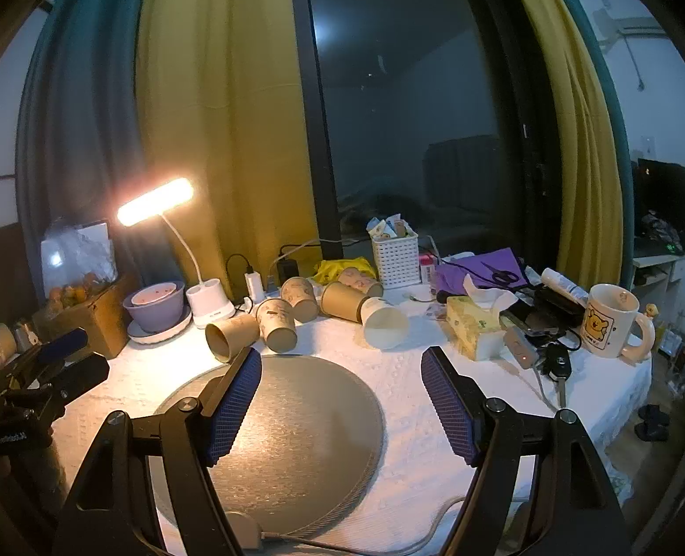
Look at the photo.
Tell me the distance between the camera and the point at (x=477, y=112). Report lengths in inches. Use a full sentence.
From the viewpoint of this photo, the point at (x=477, y=112) is 33.5 in away.
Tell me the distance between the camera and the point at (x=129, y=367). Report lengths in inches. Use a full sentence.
From the viewpoint of this photo, the point at (x=129, y=367) is 15.4 in away.
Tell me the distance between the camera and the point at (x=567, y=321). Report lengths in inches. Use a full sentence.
From the viewpoint of this photo, the point at (x=567, y=321) is 13.3 in away.
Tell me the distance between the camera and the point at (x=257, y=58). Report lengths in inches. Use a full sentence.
From the viewpoint of this photo, the point at (x=257, y=58) is 16.3 in away.
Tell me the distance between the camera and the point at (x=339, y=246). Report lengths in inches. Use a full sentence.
From the viewpoint of this photo, the point at (x=339, y=246) is 28.2 in away.
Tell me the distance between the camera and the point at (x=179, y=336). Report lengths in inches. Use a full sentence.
From the viewpoint of this photo, the point at (x=179, y=336) is 20.1 in away.
